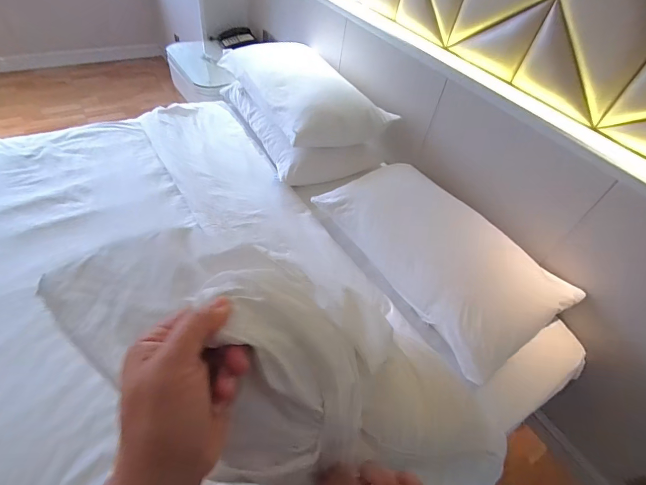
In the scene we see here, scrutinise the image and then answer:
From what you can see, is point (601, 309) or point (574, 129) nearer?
point (574, 129)

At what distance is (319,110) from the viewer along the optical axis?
47.60 inches

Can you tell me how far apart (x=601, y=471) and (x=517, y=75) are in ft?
4.52

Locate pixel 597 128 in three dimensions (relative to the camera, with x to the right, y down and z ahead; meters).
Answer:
(0.794, -0.329, 1.011)

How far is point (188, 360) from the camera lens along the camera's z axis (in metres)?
0.21

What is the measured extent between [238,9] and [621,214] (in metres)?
2.31

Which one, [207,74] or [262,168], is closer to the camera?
[262,168]

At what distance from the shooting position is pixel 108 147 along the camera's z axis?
4.735 ft

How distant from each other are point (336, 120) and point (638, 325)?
1233mm

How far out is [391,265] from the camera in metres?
1.10

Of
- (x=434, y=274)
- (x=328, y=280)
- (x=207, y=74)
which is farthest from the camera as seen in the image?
(x=207, y=74)

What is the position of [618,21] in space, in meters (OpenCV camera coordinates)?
(0.762, -0.568, 0.902)

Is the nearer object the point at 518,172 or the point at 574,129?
the point at 574,129

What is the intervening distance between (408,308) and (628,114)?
79.8 cm

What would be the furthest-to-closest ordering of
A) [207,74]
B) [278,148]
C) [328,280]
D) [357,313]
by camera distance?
[207,74], [278,148], [328,280], [357,313]

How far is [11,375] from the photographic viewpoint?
795 mm

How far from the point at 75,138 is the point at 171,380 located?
1655mm

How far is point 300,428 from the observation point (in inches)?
12.91

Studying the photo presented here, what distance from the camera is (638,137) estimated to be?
0.95 meters

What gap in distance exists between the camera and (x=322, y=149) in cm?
131.6

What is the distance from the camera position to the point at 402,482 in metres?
0.33

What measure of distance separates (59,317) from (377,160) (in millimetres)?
1315

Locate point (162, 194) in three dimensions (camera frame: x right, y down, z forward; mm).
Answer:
(-595, -178, 1296)
